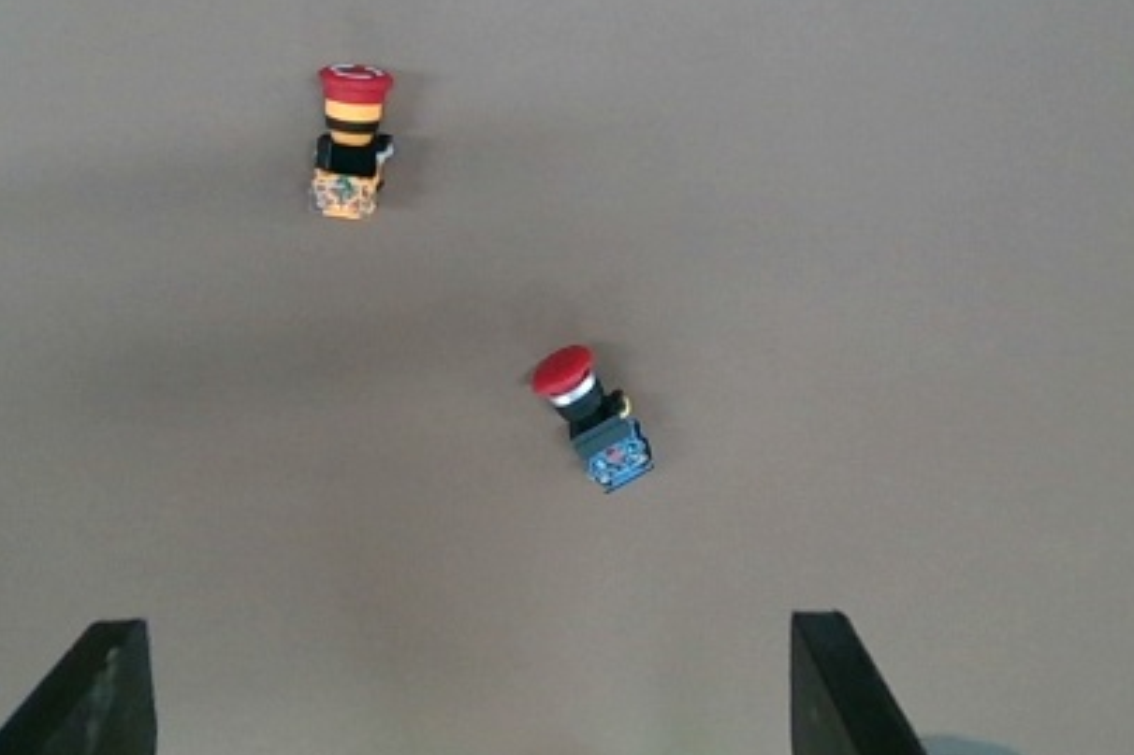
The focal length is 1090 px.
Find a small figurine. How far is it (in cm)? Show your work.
Location: (607, 439)
Edges: (555, 355), (634, 478)
Apparent size = sqrt((634 - 555)**2 + (478 - 355)**2) = 146 px
Real size ~ 8.1 cm
Distance = focal length * real size / apparent size = 1090 * 8.1 / 146 = 60.5 cm
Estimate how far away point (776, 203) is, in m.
0.596
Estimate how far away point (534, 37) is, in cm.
57.6
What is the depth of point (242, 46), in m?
0.580
